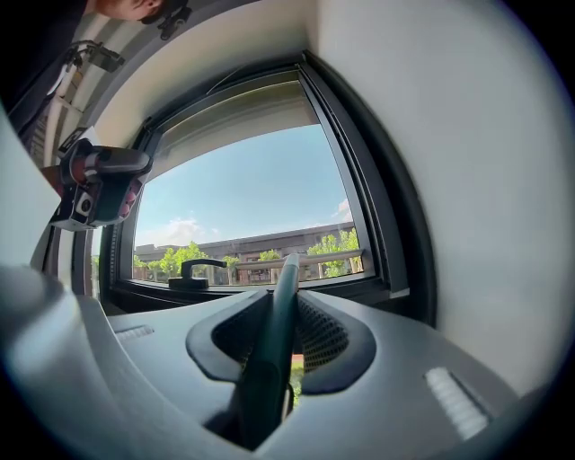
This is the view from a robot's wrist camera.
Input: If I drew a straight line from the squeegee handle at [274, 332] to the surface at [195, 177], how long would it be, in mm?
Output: 593 mm
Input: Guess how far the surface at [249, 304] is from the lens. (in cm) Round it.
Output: 8 cm
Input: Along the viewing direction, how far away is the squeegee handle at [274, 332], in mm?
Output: 77 mm
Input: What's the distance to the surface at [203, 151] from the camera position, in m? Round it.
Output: 0.48 m
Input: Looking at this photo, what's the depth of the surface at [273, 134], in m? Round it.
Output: 0.43 m
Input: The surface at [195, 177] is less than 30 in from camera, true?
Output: yes
